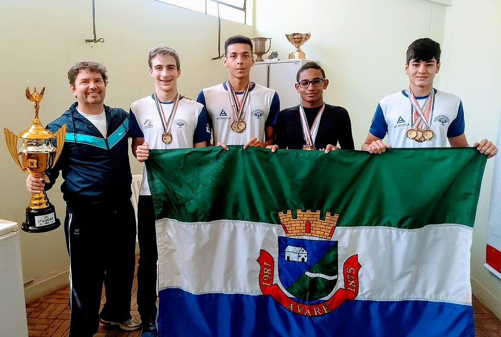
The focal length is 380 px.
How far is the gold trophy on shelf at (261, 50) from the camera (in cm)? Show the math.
Endpoints: (261, 37), (261, 61)
Actual span ≈ 32.7 cm
Apparent span = 61 - 37 = 24 px
Depth = focal length × actual span / apparent span = 380 × 32.7 / 24 = 517.8 cm
